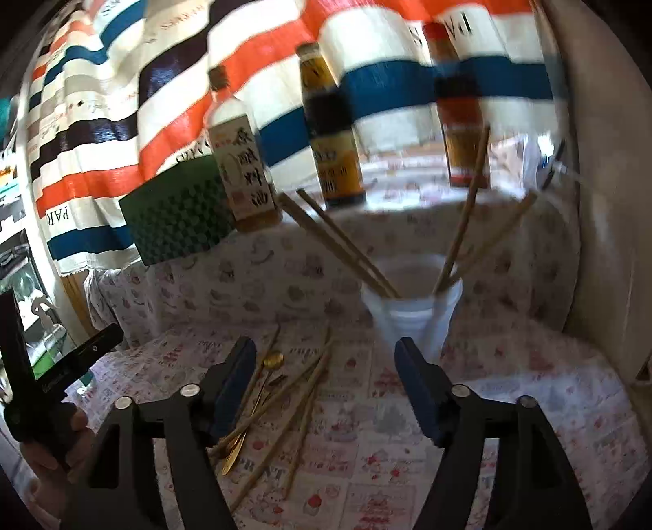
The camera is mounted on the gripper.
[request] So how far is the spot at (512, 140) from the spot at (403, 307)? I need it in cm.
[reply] approx. 31.7 centimetres
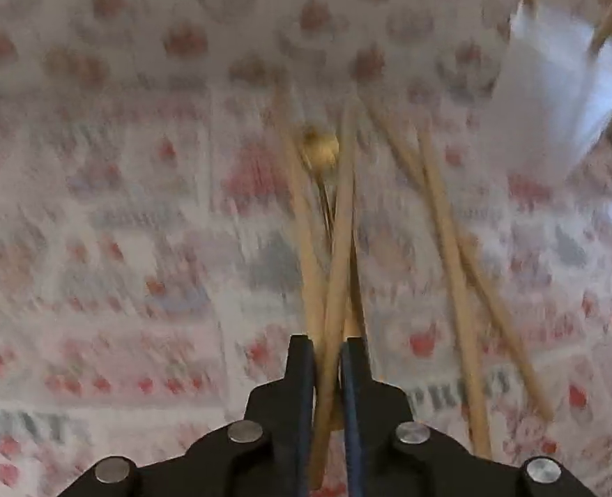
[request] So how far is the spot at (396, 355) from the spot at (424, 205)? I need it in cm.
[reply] approx. 9.3 centimetres
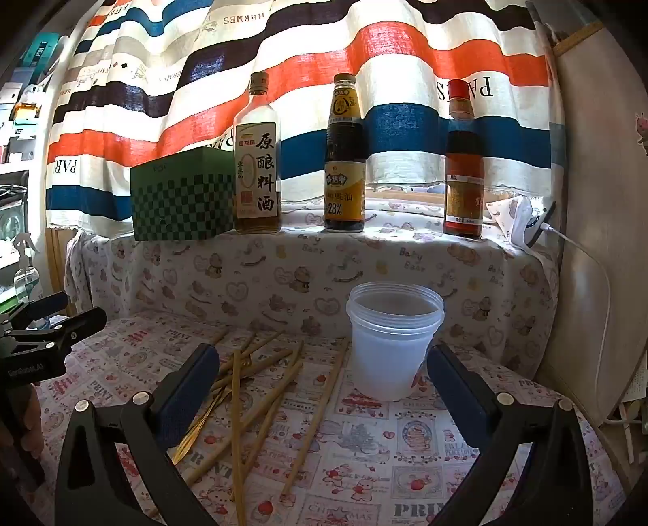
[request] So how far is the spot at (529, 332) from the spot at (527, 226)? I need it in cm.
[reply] approx. 17.0 centimetres
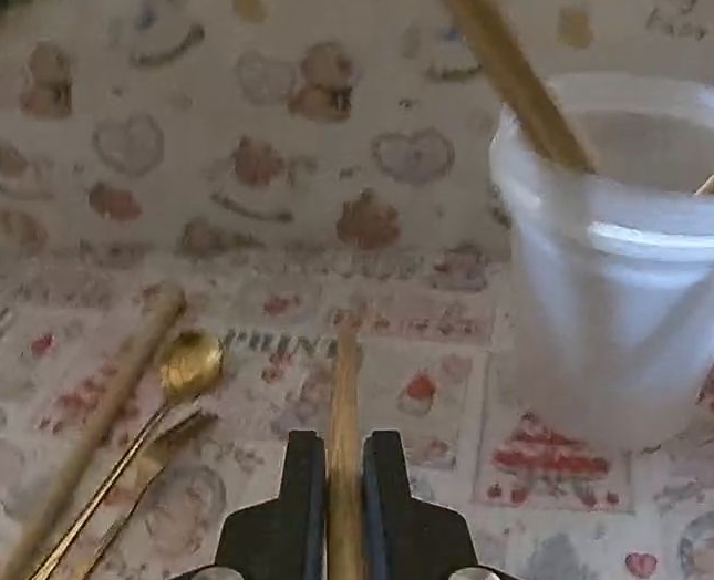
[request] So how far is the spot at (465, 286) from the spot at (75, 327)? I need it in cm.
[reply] approx. 18.2 centimetres
